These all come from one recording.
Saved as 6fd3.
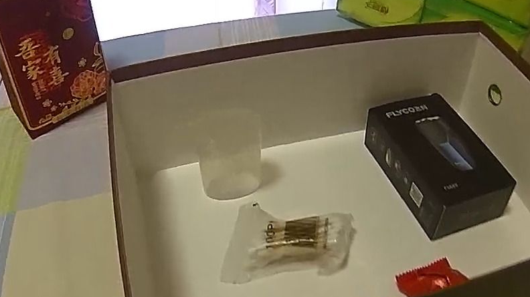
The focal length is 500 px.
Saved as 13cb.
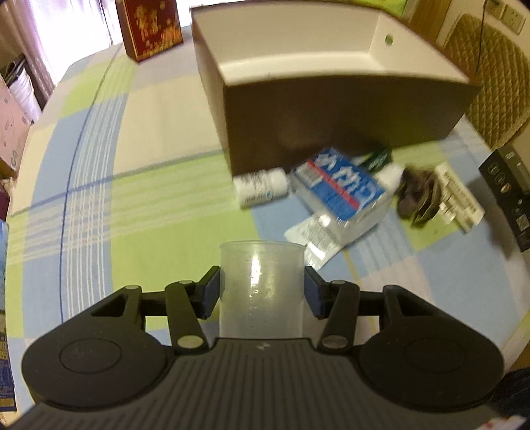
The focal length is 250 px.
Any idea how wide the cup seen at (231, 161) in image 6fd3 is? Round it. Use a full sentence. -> A gripper closing on the cup seen at (231, 161) in image 6fd3 needs an opening of about 5 cm.
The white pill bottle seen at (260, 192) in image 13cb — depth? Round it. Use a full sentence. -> The white pill bottle seen at (260, 192) in image 13cb appears at a camera distance of 23 cm.
